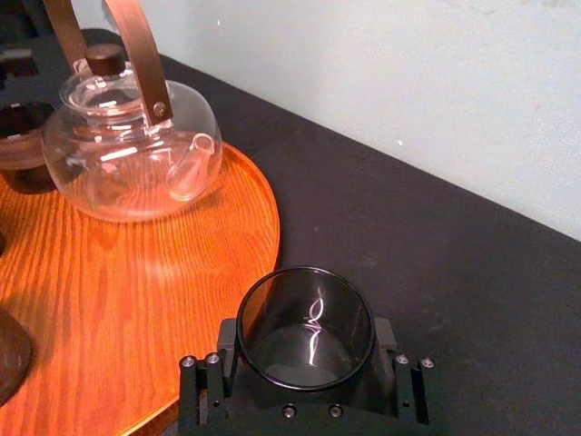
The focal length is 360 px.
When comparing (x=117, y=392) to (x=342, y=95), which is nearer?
(x=117, y=392)

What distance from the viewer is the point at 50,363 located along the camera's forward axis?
21.2 cm

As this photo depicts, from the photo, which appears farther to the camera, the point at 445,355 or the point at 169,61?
the point at 169,61

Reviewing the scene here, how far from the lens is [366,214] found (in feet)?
1.013

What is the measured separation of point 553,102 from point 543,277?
126 mm

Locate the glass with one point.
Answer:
(306, 313)

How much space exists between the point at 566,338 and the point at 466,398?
8.4cm

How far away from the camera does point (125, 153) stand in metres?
0.257

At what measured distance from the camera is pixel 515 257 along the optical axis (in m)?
0.272

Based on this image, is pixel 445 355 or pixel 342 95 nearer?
pixel 445 355

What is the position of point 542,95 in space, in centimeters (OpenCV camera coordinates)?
(18.0, -9.2, 25.5)

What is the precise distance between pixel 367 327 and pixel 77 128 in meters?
0.244

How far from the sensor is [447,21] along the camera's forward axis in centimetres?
27.4

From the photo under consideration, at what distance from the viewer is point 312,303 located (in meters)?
0.202

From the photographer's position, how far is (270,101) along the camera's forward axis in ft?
1.533

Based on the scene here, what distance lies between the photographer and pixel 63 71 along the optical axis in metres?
0.552

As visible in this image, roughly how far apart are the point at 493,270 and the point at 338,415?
0.198 metres

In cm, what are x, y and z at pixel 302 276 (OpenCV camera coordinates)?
(0.5, 2.9, 19.3)
